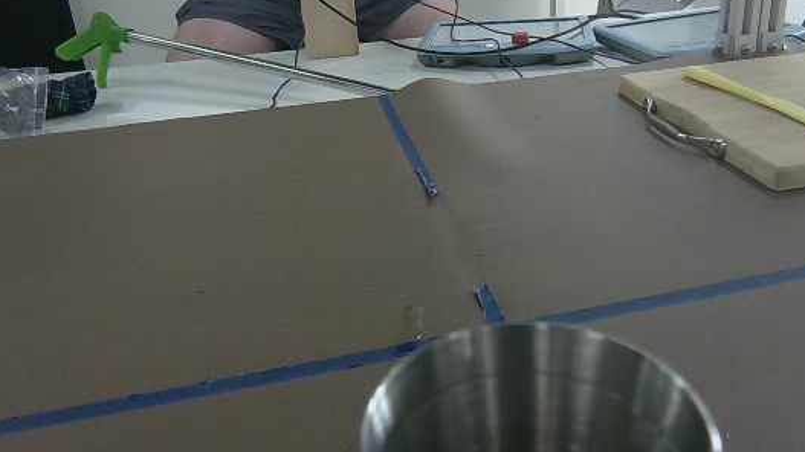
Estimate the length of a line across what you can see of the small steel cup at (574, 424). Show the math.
True span ≈ 11.1 cm
Edges: (362, 424), (715, 424)
Apparent span = 715 − 362 = 353 px
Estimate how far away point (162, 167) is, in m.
0.55
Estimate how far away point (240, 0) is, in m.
1.46
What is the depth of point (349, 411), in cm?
29.3
